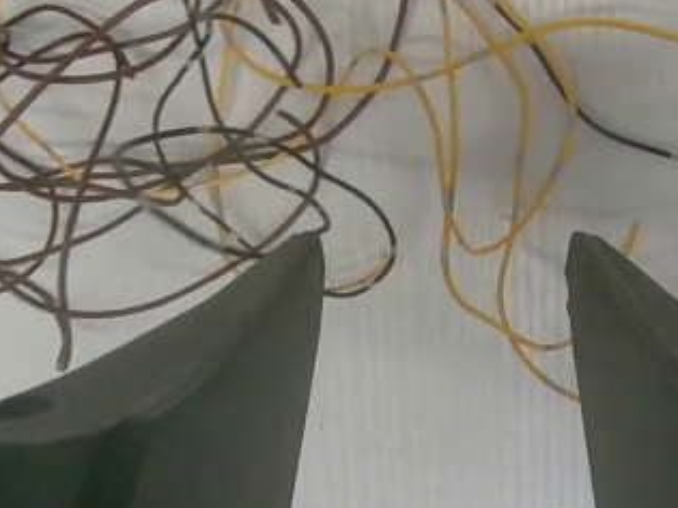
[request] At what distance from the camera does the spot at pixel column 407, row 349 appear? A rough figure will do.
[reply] Looks like 23 cm.
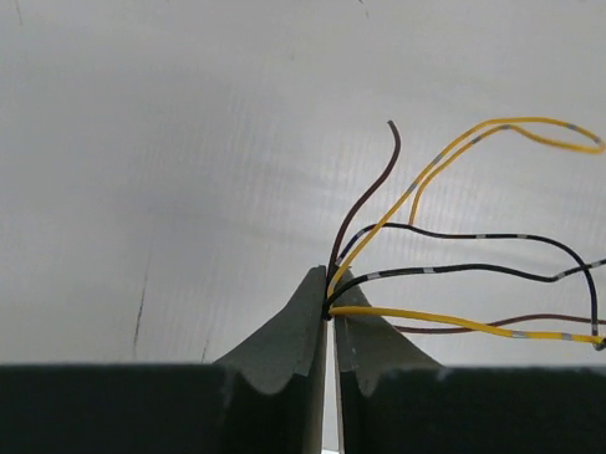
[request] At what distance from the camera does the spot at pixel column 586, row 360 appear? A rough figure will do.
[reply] Looks like 31 cm.
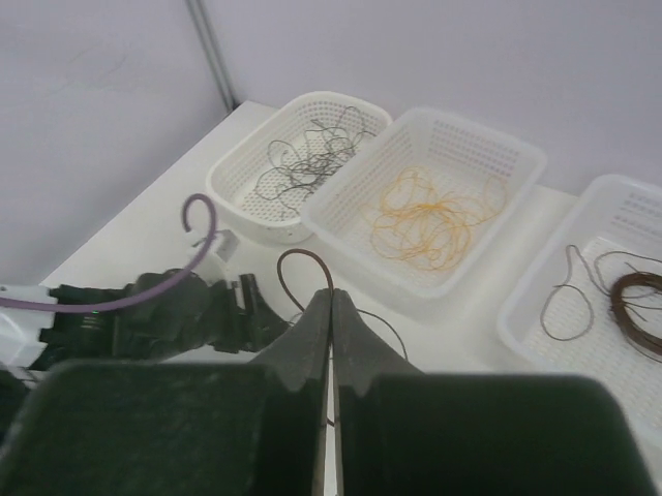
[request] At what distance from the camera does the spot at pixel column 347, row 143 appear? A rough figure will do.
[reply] Looks like 85 cm.
